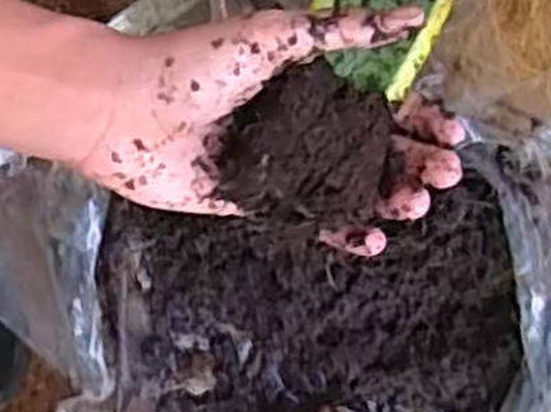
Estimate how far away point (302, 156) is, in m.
0.362
